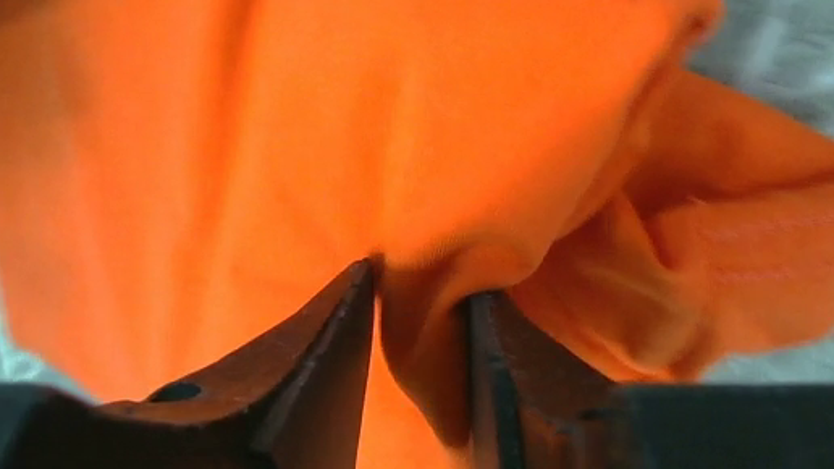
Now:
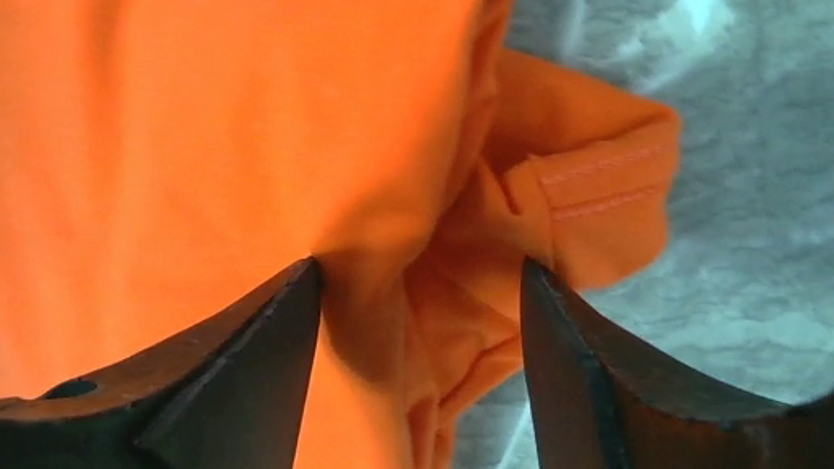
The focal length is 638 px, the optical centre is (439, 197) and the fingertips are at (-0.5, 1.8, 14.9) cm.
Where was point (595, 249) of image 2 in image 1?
[757, 319]
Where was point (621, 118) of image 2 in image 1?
[809, 166]
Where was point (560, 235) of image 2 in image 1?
[718, 298]
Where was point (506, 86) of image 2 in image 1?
[674, 113]
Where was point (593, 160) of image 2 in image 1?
[771, 218]
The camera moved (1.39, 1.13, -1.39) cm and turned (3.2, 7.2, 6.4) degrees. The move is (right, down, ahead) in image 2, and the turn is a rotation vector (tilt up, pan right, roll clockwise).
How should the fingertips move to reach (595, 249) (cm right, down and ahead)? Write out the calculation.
Match in image 1: (757, 319)
Lens distortion: small
Corrected for the turn = (757, 319) rotated by (-3.2, -7.2, -6.4) degrees = (678, 318)
Shift in x = 678 - 595 = 83 px
Pixels from centre = 678 - 439 = 239 px
Depth = (focal length × move right - pixels from centre × move ahead) / shift = (638 × 1.39 - 239 × (-1.39)) / 83 = (886.82 - (-332.21)) / 83 = 1219.03 / 83 = 14.7 cm
Right of the camera = (x - centre x) × depth / focal length = (595 - 439) × 14.7 / 638 = 3.6 cm
Down from the camera = (y - centre y) × depth / focal length = (249 - 197) × 14.7 / 638 = 1.2 cm
From the fingertips = (right, down, depth) - fingertips = (3.6, 1.2, 14.7) - (-0.5, 1.8, 14.9) = (4.1, -0.6, -0.2) cm
If I closed now, would that point be between the fingertips? maybe
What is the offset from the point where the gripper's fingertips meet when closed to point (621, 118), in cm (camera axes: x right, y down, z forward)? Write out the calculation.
Match in image 1: (809, 166)
Lens distortion: small
Corrected for the turn = (809, 166) rotated by (-3.2, -7.2, -6.4) degrees = (705, 168)
Shift in x = 705 - 621 = 84 px
Pixels from centre = 705 - 439 = 266 px
Depth = (focal length × move right - pixels from centre × move ahead) / shift = (638 × 1.39 - 266 × (-1.39)) / 84 = (886.82 - (-369.74)) / 84 = 1256.56 / 84 = 15.0 cm
Right of the camera = (x - centre x) × depth / focal length = (621 - 439) × 15.0 / 638 = 4.3 cm
Down from the camera = (y - centre y) × depth / focal length = (118 - 197) × 15.0 / 638 = -1.9 cm
From the fingertips = (right, down, depth) - fingertips = (4.3, -1.9, 15.0) - (-0.5, 1.8, 14.9) = (4.8, -3.7, 0.1) cm
If I closed now, would that point be between the fingertips? no
